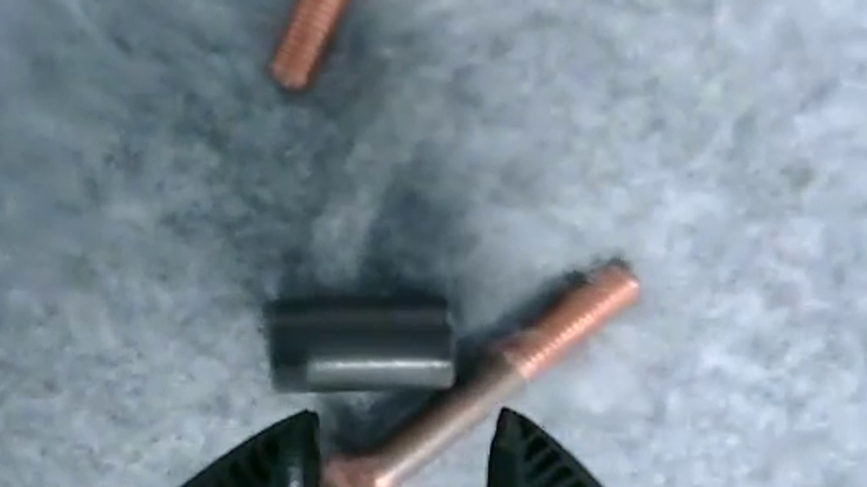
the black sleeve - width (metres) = 0.017
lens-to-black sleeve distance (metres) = 0.131
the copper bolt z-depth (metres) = 0.139
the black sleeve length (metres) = 0.034
